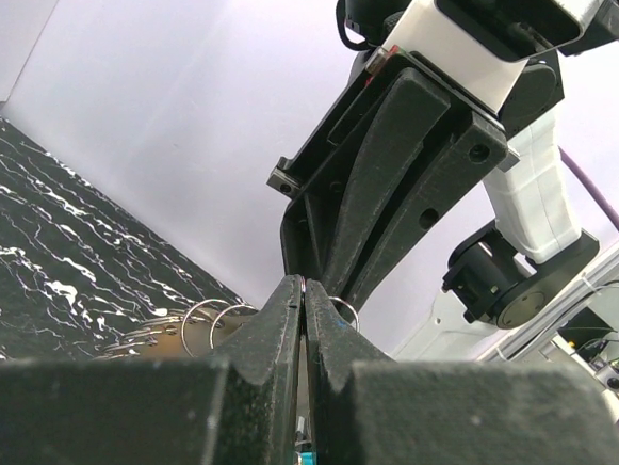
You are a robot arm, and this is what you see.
Could you check which is nearer to the camera, the spot at pixel (461, 48) or the spot at pixel (10, 205)? -> The spot at pixel (461, 48)
distance camera the spot at pixel (160, 11)
Answer in m. -> Approx. 0.693 metres
Looking from the camera, how much further away is the spot at pixel (156, 176) than the spot at pixel (434, 96)? Answer in m. -> Approx. 0.622 metres
Which object has the greater depth, the spot at pixel (294, 278) or the spot at pixel (395, 159)? -> The spot at pixel (395, 159)
Not the pixel distance, the real one: how far is the spot at pixel (10, 205) from the spot at pixel (156, 176)? Answer in m. -> Approx. 0.248 metres
